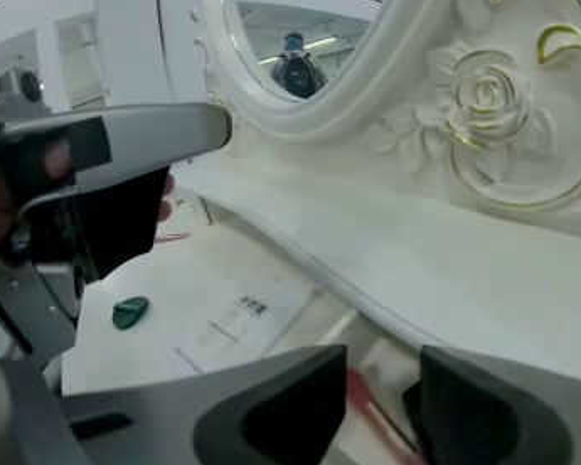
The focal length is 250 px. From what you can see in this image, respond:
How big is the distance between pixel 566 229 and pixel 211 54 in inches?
22.58

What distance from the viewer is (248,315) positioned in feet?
0.895

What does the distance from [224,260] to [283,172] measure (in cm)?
15.4

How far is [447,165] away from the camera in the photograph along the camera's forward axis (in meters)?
0.175

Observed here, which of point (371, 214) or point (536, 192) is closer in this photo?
point (536, 192)

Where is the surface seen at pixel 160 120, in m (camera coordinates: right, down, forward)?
(-0.060, -0.047, 0.108)

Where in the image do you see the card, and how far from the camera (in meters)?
(233, 315), 0.278 meters

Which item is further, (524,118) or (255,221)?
(255,221)

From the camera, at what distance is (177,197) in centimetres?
54.5

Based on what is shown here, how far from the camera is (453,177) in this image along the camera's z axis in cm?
17.4

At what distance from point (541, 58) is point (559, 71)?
0.015 meters

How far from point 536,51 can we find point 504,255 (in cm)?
13.9

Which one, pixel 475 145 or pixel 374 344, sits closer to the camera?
pixel 475 145

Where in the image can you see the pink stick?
(374, 422)

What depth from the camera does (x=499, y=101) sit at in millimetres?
107

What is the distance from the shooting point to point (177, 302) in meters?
0.323

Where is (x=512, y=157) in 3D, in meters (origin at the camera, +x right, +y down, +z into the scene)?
(0.152, -0.054, 0.126)

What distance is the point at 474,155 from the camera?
148 millimetres

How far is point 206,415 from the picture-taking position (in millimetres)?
61
